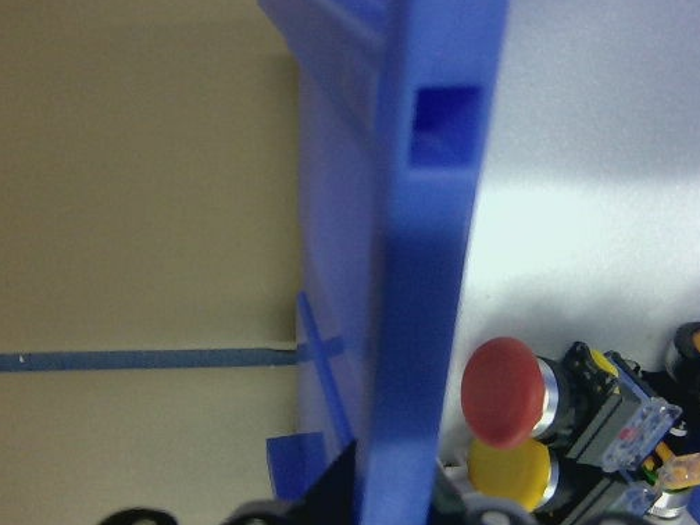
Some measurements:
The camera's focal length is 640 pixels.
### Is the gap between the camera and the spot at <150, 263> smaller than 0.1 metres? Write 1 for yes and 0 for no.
0

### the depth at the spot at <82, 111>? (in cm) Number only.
24.8

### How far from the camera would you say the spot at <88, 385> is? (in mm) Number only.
294

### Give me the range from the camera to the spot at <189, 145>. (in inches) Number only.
10.2

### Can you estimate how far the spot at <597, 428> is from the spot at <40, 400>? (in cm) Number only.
23.7

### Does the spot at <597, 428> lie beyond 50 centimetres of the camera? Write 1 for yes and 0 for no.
0

